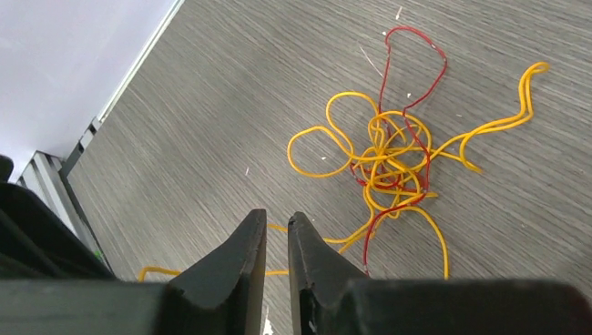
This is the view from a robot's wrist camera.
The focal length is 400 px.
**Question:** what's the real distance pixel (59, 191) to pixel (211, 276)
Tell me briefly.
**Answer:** Estimated: 47.4cm.

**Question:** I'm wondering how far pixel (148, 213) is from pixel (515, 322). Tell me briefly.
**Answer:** Estimated: 37.6cm.

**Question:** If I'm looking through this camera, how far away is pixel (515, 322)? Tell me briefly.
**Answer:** I'd say 3.3cm.

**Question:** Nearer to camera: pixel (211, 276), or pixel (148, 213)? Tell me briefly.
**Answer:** Pixel (211, 276) is closer to the camera.

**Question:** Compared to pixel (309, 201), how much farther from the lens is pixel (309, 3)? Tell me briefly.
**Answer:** Around 5.2cm, I think.

